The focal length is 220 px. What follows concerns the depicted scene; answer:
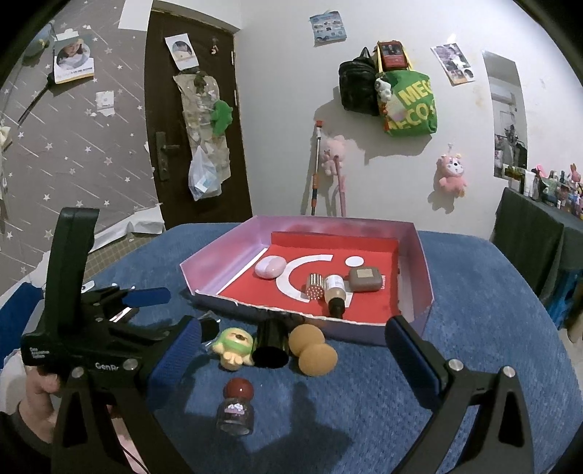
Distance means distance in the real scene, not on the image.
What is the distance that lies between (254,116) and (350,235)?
4.666 feet

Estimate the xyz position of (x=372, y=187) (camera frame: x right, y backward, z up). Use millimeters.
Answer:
(510, -1310, 417)

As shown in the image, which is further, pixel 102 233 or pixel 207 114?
pixel 207 114

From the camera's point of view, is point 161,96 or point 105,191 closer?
point 105,191

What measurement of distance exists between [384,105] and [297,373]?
1239 millimetres

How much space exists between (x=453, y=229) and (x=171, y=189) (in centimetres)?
170.2

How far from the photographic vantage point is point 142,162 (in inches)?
30.71

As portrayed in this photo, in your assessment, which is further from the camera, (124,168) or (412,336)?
(124,168)

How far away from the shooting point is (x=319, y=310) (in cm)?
28.0

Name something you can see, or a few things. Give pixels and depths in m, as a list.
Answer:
- studded silver cylinder (315, 286): 0.297 m
- red-capped jar (237, 405): 0.147 m
- pink case (270, 267): 0.355 m
- green toy (235, 346): 0.202 m
- grey-brown case (365, 279): 0.300 m
- black cup (272, 345): 0.195 m

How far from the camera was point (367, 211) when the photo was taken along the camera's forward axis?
139.7 cm

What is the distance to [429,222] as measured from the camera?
1.243m

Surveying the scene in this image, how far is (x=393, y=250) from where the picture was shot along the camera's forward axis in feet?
1.231

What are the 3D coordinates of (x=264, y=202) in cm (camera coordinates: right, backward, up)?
(-21.3, -169.8, 39.5)

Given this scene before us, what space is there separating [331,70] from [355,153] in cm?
57.9

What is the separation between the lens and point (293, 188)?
5.073 ft

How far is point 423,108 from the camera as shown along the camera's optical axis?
2.721 ft

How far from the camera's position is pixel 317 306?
11.38 inches
